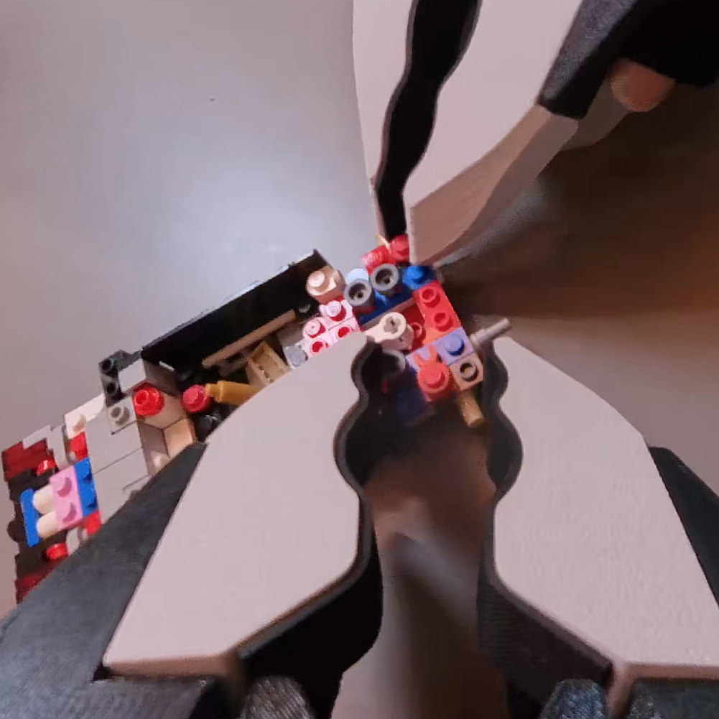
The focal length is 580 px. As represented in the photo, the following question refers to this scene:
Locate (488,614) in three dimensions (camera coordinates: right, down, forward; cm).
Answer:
(1.7, 3.3, 7.0)

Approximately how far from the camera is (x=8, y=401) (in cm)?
22.2

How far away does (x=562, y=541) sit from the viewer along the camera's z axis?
73mm

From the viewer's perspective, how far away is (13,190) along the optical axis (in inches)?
10.44

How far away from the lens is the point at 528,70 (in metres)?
0.110

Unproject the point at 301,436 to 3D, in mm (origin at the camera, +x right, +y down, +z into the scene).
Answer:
(-8, 13, 96)

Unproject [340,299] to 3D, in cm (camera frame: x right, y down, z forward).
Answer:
(-0.3, -1.6, 16.5)

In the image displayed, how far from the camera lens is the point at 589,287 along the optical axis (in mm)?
153

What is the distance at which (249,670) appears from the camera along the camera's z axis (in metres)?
0.063

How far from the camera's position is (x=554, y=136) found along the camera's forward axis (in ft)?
0.386

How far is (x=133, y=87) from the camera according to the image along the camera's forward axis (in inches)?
10.28

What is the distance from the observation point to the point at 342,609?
0.225ft
